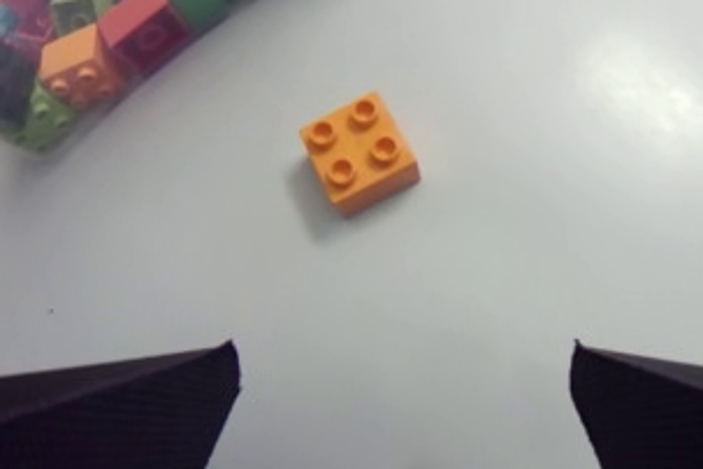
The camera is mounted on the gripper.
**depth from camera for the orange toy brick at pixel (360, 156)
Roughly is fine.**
About 0.18 metres

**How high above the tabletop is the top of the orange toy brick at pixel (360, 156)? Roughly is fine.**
About 0.02 metres

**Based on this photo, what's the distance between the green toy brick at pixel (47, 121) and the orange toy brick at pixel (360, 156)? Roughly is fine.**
About 0.15 metres

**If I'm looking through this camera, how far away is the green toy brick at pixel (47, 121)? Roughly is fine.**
About 0.19 metres

